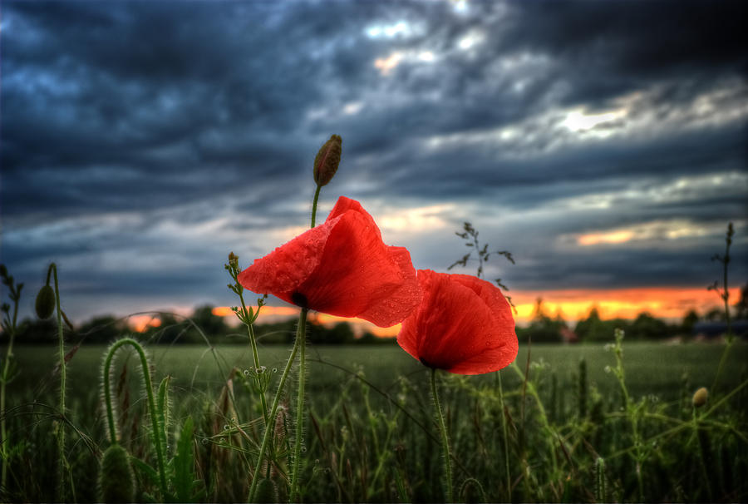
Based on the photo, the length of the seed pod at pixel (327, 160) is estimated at 2 cm.
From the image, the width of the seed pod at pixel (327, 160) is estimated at 1 cm.
